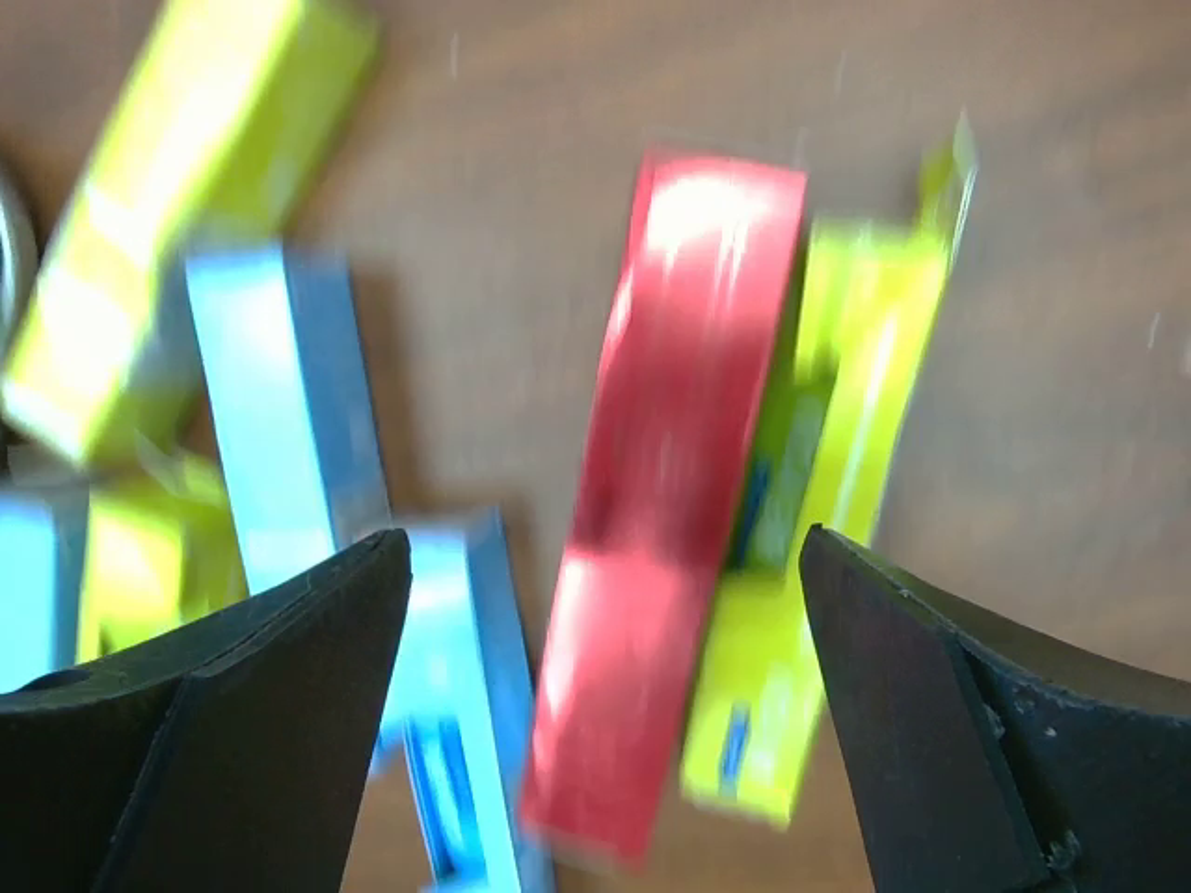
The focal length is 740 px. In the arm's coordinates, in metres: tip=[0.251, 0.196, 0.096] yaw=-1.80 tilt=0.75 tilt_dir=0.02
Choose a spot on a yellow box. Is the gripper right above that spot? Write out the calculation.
Yellow box: at (233, 103)
Going straight down, the gripper lands at: (638, 506)
Offset right in the image ≈ -0.112 m
Offset up in the image ≈ 0.105 m
Image right, in the arm's axes = (cos(yaw), sin(yaw)) = (cos(-1.80), sin(-1.80)) = (-0.227, -0.974)
Image up, in the arm's axes = (-sin(yaw), cos(yaw)) = (0.974, -0.227)
Move = offset right · image right + offset up · image up = -0.112 · (-0.227, -0.974) + 0.105 · (0.974, -0.227) = (0.128, 0.085) m
Target = tip + move = (0.251, 0.196) + (0.128, 0.085) = (0.379, 0.281) m
Length of the move = √(0.128² + 0.085²) = 0.154 m
Lined up (within 0.02 m)? 0.154 ≥ 0.02, so no
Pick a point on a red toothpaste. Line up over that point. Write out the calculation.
Red toothpaste: at (713, 227)
Going straight down, the gripper lands at: (638, 506)
Offset right in the image ≈ 0.018 m
Offset up in the image ≈ 0.067 m
Image right, in the arm's axes = (cos(yaw), sin(yaw)) = (cos(-1.80), sin(-1.80)) = (-0.227, -0.974)
Image up, in the arm's axes = (-sin(yaw), cos(yaw)) = (0.974, -0.227)
Move = offset right · image right + offset up · image up = 0.018 · (-0.227, -0.974) + 0.067 · (0.974, -0.227) = (0.061, -0.033) m
Target = tip + move = (0.251, 0.196) + (0.061, -0.033) = (0.312, 0.163) m
Length of the move = √(0.061² + (-0.033)²) = 0.069 m
Lined up to begin with (within 0.02 m)? 0.069 ≥ 0.02, so no
